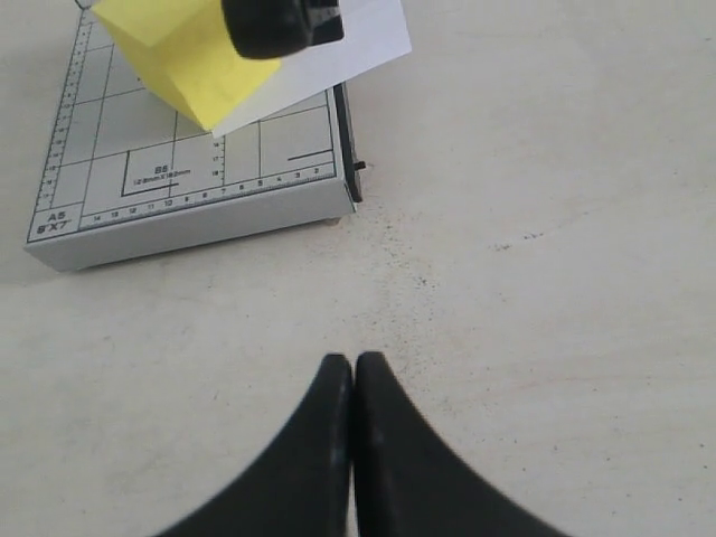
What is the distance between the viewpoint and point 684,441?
0.723ft

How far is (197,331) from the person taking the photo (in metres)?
0.294

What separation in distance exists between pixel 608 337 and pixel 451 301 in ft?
0.232

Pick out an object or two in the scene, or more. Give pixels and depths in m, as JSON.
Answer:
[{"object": "board", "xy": [168, 201], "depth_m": 0.292}, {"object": "cube", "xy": [179, 50], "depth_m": 0.273}, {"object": "paper", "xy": [336, 56], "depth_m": 0.322}]

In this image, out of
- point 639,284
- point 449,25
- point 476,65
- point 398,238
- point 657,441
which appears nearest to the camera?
point 657,441

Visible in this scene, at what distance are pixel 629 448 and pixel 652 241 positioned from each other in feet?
0.322

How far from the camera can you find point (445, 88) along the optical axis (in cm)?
34.2

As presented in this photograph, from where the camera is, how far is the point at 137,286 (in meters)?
0.317

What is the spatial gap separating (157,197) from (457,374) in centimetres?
17.9

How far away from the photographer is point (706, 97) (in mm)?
298

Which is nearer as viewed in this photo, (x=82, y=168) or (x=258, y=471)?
(x=258, y=471)

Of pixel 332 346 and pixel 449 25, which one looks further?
pixel 449 25

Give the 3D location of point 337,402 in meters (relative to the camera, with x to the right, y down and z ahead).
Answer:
(-0.003, 0.026, 0.093)

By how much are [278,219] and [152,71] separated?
102mm

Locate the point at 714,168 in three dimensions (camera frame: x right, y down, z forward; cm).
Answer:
(17.8, -3.8, 27.7)

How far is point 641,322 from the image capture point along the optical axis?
0.810ft

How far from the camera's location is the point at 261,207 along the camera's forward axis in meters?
0.288

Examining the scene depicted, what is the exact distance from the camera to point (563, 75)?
1.074ft
